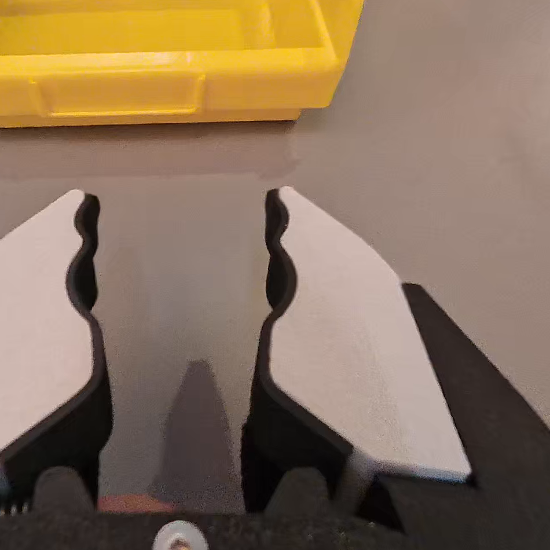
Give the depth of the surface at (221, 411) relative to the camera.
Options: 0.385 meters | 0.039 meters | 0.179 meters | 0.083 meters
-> 0.179 meters
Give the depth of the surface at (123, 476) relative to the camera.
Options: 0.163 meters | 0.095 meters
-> 0.163 meters
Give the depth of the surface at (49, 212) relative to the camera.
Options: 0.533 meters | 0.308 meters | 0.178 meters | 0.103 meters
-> 0.103 meters
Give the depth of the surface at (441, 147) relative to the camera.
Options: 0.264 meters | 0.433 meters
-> 0.264 meters
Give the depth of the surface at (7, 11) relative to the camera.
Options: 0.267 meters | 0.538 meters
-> 0.267 meters
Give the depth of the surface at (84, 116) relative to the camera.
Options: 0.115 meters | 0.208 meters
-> 0.208 meters
